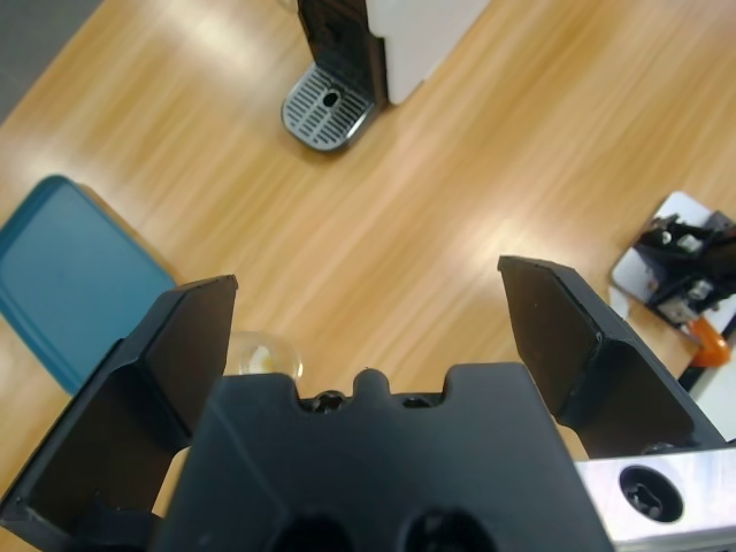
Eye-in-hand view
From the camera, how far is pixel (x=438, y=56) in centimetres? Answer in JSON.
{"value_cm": 35.4}

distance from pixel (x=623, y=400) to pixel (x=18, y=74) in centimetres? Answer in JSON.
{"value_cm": 220.8}

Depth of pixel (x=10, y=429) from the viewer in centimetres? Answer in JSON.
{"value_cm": 37.2}

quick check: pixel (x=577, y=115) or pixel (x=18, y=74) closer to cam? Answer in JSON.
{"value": "pixel (x=577, y=115)"}

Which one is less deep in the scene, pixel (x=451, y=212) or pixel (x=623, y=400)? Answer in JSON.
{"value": "pixel (x=623, y=400)"}

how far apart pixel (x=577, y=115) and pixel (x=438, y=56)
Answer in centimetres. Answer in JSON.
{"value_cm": 15.6}

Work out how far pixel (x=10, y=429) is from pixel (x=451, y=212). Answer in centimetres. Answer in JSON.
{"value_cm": 54.7}

